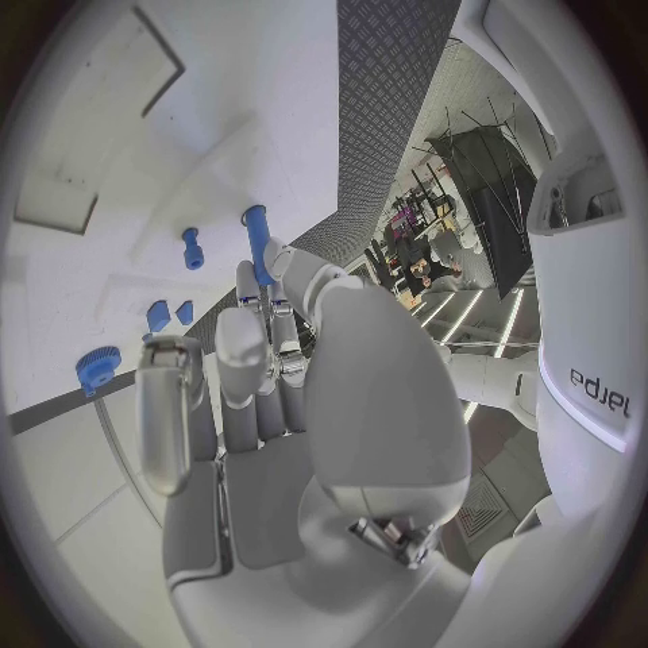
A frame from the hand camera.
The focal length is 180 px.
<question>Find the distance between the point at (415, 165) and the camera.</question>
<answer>about 165.8 cm</answer>
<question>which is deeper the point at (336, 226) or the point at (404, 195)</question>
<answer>the point at (404, 195)</answer>
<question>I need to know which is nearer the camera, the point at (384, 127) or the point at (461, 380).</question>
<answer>the point at (384, 127)</answer>
